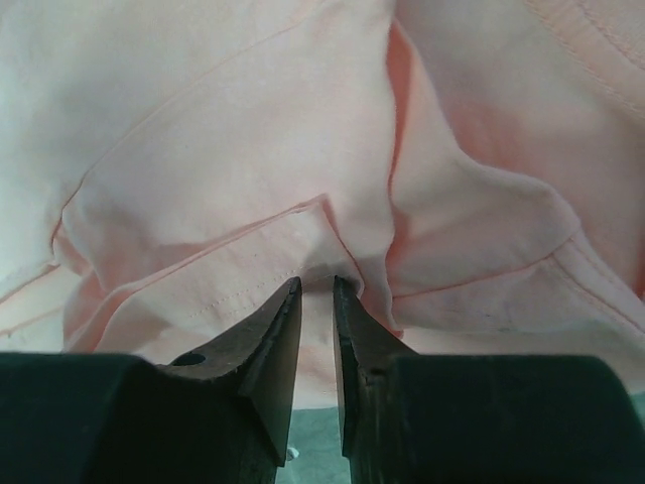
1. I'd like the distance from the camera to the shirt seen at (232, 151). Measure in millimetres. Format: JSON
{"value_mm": 149}
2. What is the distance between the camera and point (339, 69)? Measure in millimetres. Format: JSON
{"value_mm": 116}
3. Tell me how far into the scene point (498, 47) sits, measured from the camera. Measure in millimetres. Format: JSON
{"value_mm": 100}
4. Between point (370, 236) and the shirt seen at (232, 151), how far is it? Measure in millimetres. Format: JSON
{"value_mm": 63}
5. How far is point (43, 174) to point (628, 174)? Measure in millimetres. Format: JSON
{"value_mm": 257}
